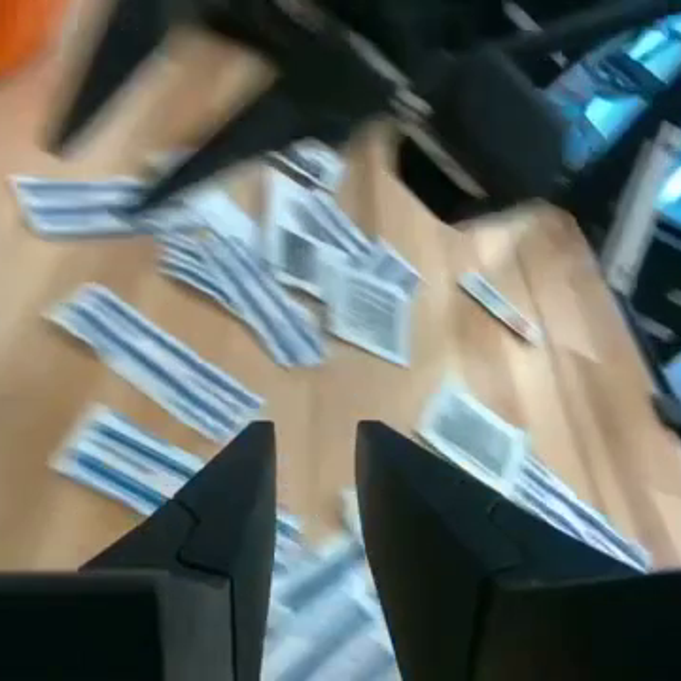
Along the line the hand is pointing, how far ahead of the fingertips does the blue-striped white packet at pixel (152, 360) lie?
13.9cm.
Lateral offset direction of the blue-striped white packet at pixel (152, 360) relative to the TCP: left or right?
Left.
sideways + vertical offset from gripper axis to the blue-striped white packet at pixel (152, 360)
5.6cm left, 3.6cm down.
